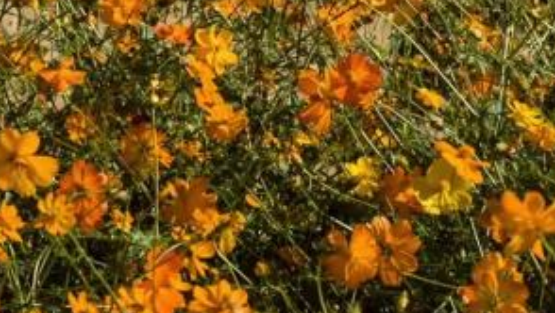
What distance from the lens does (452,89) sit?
224cm

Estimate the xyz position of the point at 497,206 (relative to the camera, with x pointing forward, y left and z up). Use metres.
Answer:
(1.78, -0.19, -0.04)

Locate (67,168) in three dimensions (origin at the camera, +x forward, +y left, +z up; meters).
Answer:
(2.62, 0.26, -0.02)

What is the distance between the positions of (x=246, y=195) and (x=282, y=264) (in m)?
0.12

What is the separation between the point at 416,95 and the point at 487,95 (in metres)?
0.18

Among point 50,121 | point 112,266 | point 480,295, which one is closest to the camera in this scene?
point 480,295

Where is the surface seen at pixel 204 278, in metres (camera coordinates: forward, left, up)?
(2.13, 0.07, -0.12)

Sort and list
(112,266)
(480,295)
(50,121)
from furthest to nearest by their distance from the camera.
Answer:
(50,121) > (112,266) > (480,295)

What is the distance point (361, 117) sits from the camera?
2407 millimetres

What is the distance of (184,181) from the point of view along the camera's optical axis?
2.24 m

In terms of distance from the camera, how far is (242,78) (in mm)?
2607

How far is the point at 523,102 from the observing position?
7.54ft

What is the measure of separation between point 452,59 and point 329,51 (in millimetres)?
226

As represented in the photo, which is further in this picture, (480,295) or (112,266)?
(112,266)

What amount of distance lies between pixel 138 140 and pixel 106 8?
11.8 inches

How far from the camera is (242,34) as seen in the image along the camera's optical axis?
284cm

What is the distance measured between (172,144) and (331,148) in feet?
0.62

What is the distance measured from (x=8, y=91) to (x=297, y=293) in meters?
0.62

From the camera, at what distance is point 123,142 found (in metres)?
2.29

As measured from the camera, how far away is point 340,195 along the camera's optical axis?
208 centimetres

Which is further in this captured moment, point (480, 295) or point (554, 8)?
point (554, 8)

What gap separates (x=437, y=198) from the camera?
184 centimetres

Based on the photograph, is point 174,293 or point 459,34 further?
point 459,34
